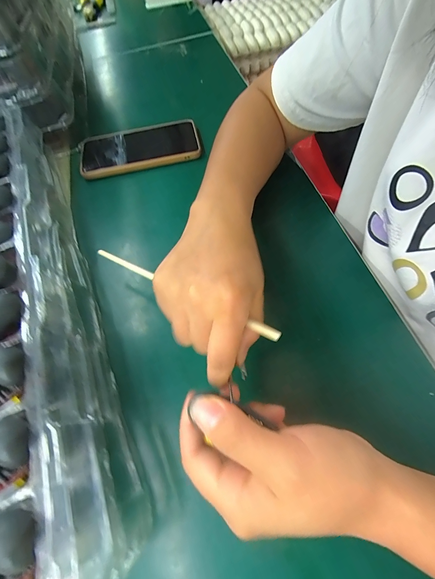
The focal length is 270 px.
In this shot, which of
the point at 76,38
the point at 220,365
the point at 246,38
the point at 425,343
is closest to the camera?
the point at 220,365

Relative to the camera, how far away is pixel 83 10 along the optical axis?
671mm

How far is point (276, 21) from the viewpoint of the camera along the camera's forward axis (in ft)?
2.61

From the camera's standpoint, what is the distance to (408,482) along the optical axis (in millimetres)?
131

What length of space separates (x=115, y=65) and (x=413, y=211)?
0.61 m

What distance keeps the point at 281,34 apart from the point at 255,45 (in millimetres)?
82

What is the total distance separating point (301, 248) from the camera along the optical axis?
14.52 inches

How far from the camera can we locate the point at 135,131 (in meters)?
0.39

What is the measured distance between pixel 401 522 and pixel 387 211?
215 millimetres

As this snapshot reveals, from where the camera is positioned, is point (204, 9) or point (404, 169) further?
point (204, 9)

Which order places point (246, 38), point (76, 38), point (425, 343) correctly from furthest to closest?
1. point (246, 38)
2. point (76, 38)
3. point (425, 343)

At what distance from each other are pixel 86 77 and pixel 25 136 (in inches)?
14.18

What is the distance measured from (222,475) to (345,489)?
0.06m

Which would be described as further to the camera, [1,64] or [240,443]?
[1,64]

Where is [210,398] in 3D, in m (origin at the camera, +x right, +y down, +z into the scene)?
(-0.003, 0.056, 0.138)

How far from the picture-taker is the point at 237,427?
0.13 meters

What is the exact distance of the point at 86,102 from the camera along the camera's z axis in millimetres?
474

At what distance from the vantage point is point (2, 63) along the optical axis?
291 mm

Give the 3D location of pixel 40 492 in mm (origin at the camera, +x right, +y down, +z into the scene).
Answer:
(-88, 100, 132)

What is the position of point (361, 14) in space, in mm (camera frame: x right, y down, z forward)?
(106, -203, 197)

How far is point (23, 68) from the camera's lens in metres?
0.31

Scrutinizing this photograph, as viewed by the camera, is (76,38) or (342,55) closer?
(342,55)

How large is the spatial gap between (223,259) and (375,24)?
0.21m
